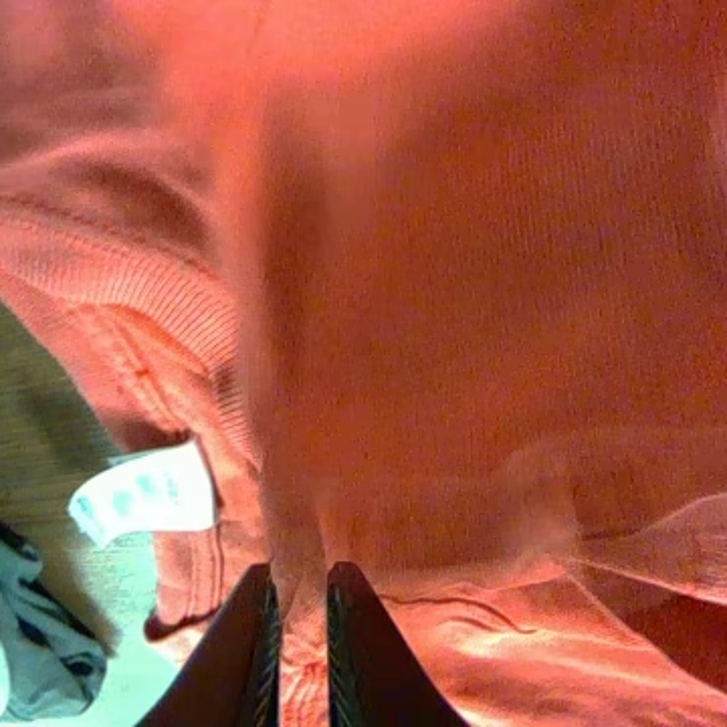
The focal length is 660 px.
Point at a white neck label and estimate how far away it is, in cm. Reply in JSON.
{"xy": [148, 491], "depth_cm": 17.5}
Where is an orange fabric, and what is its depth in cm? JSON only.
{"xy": [509, 303], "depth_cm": 12.0}
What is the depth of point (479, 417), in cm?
13.1
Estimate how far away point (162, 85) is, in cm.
10.8
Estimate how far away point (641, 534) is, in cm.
11.8
